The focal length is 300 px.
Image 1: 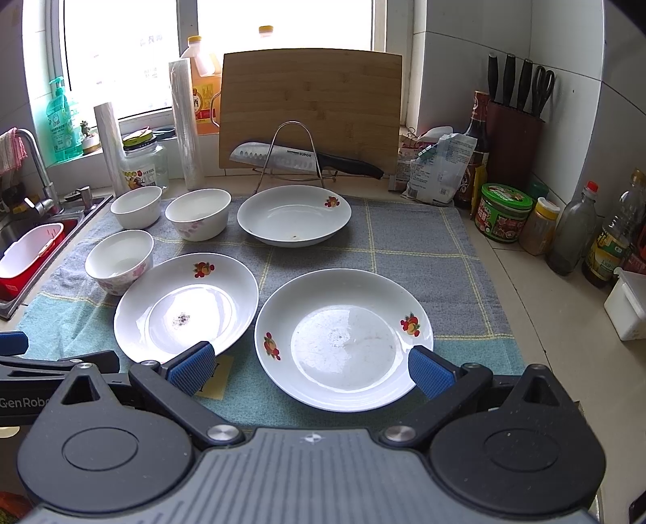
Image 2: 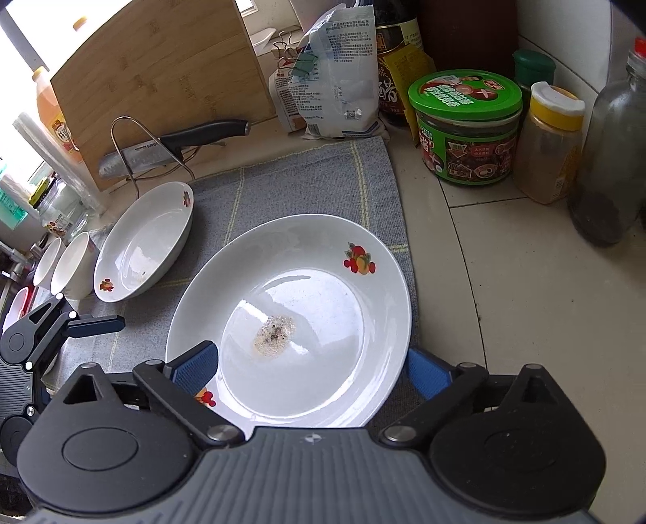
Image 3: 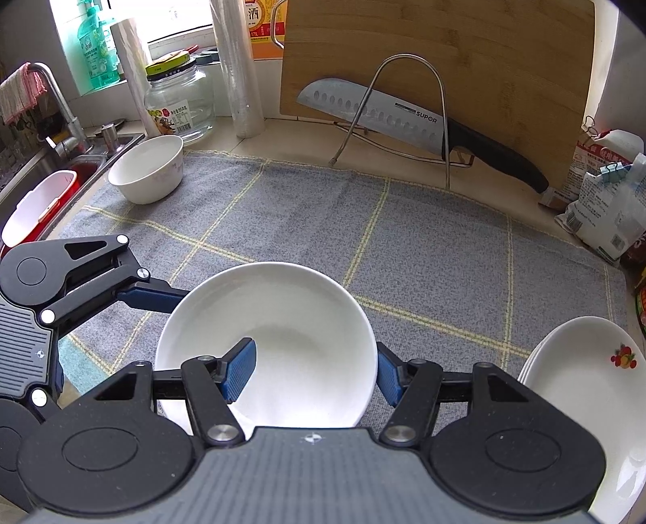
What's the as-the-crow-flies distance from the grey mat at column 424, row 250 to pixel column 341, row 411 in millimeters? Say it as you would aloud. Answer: One hundred eighty-seven millimetres.
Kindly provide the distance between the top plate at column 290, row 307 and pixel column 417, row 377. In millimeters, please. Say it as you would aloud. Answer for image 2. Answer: One hundred eighteen millimetres.
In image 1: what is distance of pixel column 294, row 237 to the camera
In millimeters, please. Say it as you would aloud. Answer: Four hundred fifty-two millimetres.
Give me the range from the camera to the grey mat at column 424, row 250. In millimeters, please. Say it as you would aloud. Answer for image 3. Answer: Two hundred sixty-six millimetres.
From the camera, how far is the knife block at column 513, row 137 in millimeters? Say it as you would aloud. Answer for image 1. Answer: Four hundred thirty-six millimetres.
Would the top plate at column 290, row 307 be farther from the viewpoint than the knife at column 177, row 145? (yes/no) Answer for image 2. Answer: No.
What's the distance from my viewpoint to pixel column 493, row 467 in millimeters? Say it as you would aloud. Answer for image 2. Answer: Forty millimetres.
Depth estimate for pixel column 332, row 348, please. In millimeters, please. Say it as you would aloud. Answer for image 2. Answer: One hundred eighty-two millimetres.
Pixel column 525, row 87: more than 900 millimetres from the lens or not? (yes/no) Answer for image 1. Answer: No.
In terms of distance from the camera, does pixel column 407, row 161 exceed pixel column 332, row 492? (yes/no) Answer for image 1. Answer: Yes.
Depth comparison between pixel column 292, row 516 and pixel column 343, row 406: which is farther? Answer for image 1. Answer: Pixel column 343, row 406.
